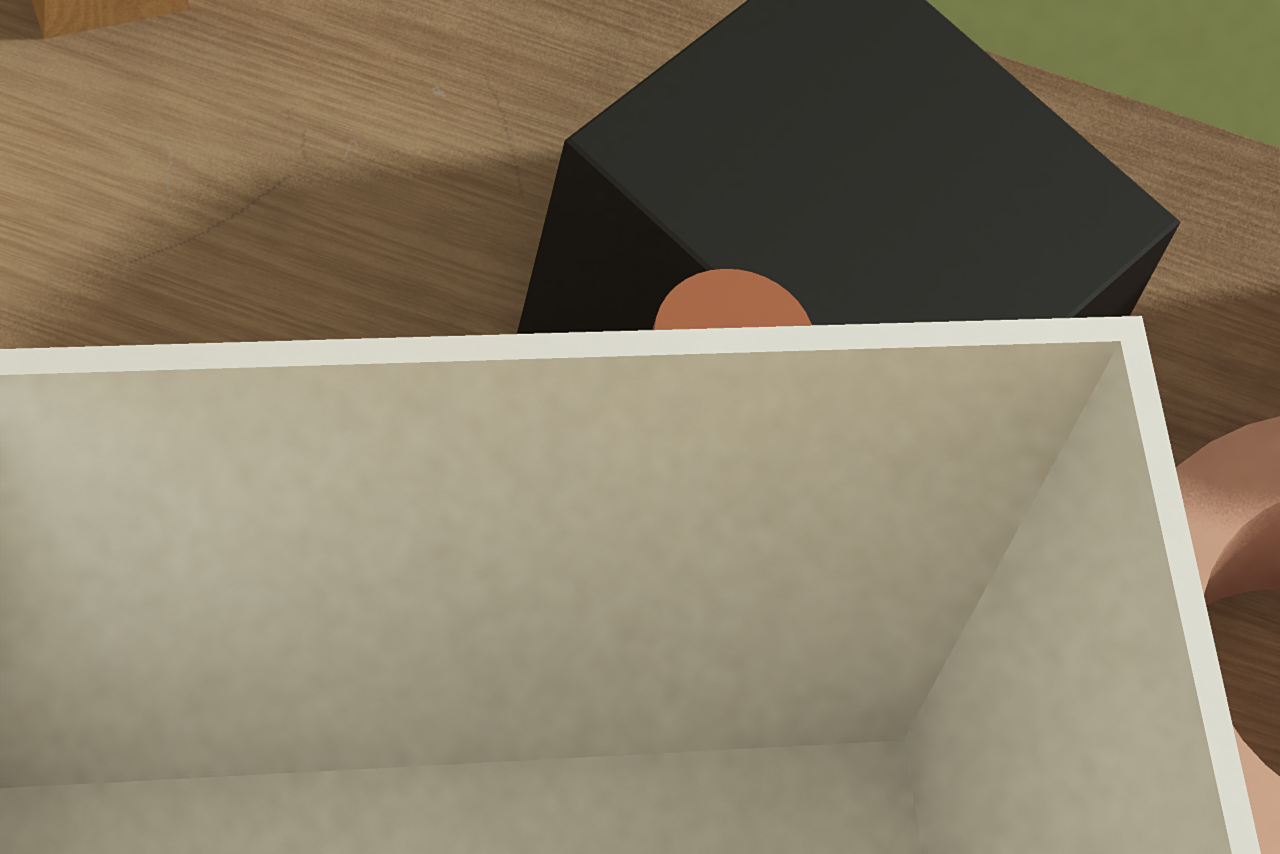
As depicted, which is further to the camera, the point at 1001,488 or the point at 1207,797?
the point at 1001,488

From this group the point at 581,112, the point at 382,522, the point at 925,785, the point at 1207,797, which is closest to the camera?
the point at 1207,797

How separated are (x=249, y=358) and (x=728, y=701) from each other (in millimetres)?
177

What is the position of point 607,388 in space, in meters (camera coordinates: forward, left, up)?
(0.585, 0.005, 0.006)

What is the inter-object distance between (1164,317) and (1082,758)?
20.5 centimetres

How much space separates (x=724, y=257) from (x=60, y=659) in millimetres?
152

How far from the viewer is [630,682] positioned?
692mm

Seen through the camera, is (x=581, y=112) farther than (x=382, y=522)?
Yes

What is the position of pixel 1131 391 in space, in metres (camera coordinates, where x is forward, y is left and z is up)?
(0.588, -0.083, 0.006)

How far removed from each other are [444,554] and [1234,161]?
0.907 ft

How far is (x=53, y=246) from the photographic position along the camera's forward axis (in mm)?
766

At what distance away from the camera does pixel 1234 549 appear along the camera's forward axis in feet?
2.42

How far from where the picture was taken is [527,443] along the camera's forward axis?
0.60 meters

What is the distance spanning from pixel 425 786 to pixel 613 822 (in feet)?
0.13

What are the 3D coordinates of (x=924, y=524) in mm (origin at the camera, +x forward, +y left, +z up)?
(646, -53, -18)

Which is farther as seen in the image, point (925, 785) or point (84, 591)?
point (925, 785)

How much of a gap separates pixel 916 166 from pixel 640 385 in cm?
14.4

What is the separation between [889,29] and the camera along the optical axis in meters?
0.73

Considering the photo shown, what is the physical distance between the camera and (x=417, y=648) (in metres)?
0.67

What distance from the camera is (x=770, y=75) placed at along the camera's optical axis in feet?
2.35

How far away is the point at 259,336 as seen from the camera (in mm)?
763

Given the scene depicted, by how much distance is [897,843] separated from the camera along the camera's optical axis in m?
0.72

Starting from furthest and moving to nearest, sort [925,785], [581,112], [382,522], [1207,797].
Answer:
[581,112] → [925,785] → [382,522] → [1207,797]
